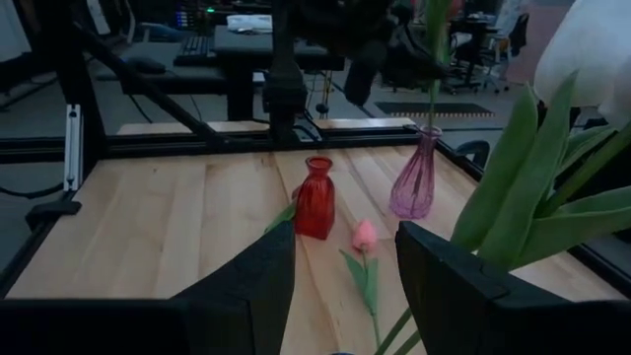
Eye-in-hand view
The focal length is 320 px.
How wide does the hand have to open to take the red vase at <314, 218>?
A) 2.1 inches B) 1.2 inches
Answer:
A)
